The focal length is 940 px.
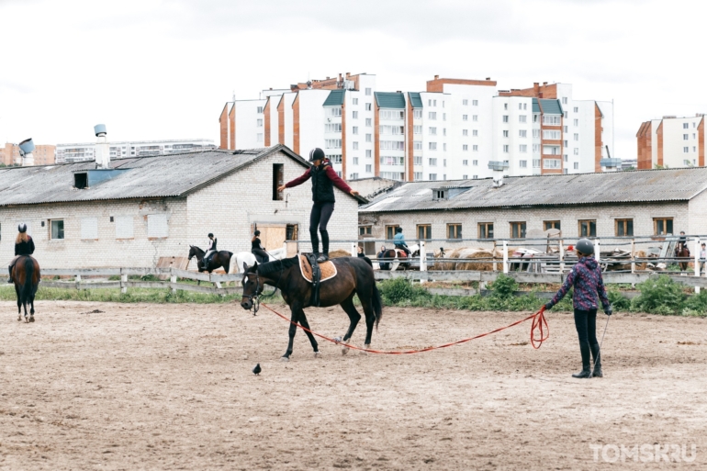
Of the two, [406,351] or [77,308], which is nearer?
[406,351]

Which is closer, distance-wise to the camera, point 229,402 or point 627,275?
point 229,402

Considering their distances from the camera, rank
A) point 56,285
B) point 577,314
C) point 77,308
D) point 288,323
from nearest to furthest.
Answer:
1. point 577,314
2. point 288,323
3. point 77,308
4. point 56,285

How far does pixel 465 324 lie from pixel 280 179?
77.1 ft

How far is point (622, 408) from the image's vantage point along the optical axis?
9.28m

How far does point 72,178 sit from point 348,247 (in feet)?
46.5

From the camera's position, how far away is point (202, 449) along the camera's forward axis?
25.5 ft

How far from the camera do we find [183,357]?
14117 mm

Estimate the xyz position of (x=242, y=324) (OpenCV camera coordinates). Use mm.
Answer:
(-2335, 1880, 19750)

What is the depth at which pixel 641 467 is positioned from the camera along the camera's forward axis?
22.9ft

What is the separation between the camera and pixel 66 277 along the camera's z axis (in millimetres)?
40562

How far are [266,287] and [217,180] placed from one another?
14.3 meters

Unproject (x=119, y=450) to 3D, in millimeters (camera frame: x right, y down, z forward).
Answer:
(-1941, 1785, 7773)

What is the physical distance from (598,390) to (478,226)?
34.4m

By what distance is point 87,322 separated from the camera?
20.6 m

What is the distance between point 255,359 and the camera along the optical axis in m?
13.9

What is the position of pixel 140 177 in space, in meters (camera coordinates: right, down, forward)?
(-9.78, -2.65, 42.88)

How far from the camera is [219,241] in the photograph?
39.4 meters

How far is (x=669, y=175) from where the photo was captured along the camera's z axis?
41.2 metres

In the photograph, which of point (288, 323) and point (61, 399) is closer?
point (61, 399)

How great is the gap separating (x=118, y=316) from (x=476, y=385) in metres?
13.4

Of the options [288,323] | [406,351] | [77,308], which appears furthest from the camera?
[77,308]

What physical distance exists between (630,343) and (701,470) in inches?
345
